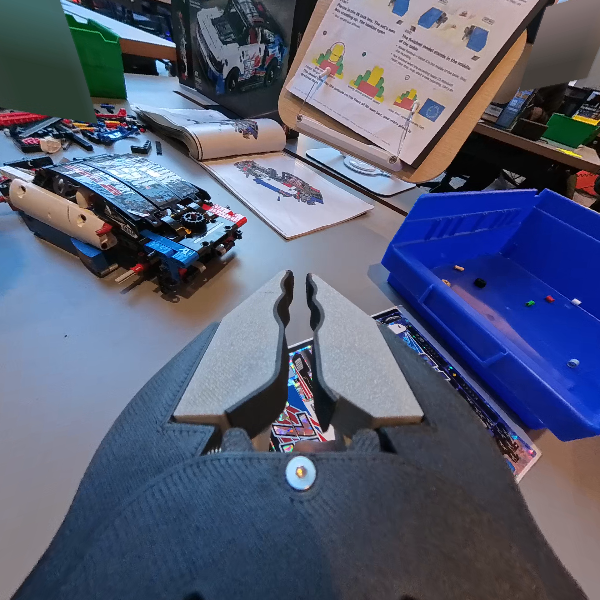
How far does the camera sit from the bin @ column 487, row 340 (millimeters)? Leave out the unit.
204
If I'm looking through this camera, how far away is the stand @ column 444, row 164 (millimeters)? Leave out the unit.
395
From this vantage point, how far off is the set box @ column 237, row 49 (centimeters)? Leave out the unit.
58.1
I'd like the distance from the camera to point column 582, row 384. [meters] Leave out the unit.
0.251
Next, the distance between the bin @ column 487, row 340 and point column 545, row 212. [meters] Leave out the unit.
0.307
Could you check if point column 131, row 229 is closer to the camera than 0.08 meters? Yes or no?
No.
